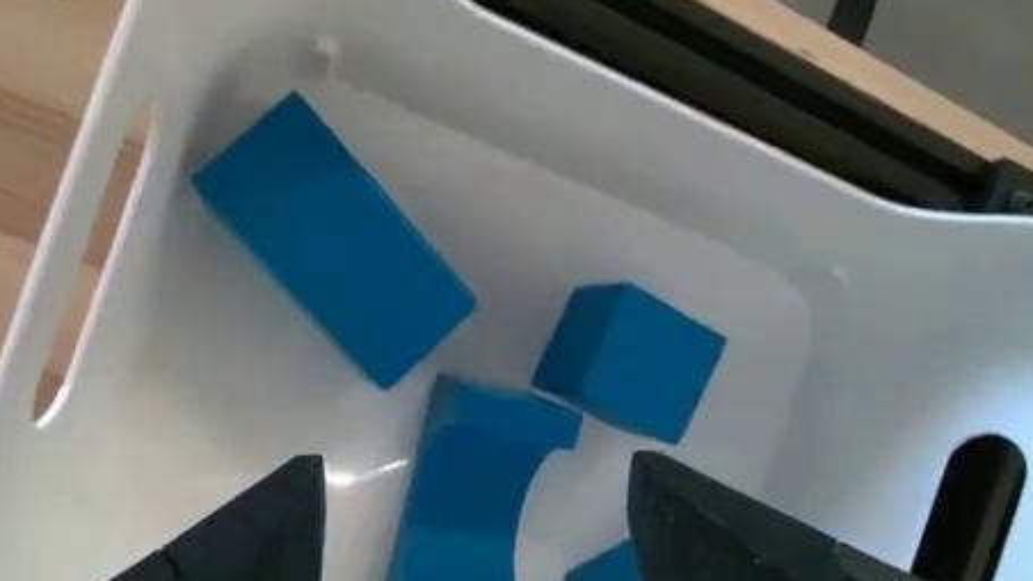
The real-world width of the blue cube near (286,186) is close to 2.9 cm.
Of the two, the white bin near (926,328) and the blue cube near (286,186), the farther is the white bin.
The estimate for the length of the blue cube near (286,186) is 6.0 cm.
